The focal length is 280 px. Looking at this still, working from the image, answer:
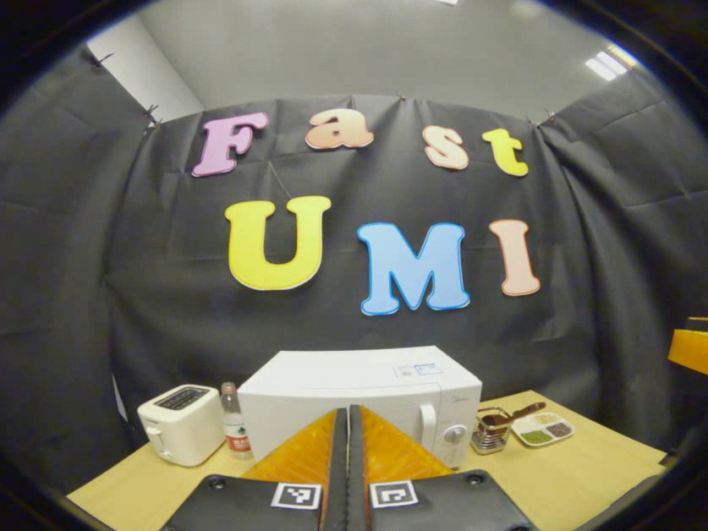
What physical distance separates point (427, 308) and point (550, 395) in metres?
0.700

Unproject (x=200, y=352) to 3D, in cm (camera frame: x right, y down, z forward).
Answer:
(-49.0, 30.6, 72.3)

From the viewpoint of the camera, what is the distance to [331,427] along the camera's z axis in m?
0.116

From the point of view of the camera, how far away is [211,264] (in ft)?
2.558

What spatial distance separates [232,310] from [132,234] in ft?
1.738

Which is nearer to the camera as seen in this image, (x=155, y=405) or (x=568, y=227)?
(x=155, y=405)

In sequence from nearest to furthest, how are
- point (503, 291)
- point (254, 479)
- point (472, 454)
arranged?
point (254, 479)
point (472, 454)
point (503, 291)

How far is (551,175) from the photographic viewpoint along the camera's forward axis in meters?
0.976

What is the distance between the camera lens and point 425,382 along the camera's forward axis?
41.3 centimetres

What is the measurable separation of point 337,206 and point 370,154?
279 millimetres

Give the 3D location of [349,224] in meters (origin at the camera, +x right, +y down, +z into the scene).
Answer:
(-0.013, -0.151, 0.865)

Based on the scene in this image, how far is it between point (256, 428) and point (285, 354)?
27.2 centimetres

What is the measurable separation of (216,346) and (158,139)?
1.076 m

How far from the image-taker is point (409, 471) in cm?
7.3

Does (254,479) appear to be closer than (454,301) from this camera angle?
Yes

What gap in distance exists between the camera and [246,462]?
0.440 m

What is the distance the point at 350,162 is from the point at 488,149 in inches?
25.11

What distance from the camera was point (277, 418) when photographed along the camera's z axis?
387mm

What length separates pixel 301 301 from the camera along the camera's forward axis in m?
0.801

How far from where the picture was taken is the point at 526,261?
872 millimetres

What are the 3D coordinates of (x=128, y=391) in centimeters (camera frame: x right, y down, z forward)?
(-85.8, 52.0, 64.1)

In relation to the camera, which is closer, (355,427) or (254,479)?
(254,479)

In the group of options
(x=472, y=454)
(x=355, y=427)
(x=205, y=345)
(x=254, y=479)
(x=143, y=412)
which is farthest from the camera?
(x=205, y=345)
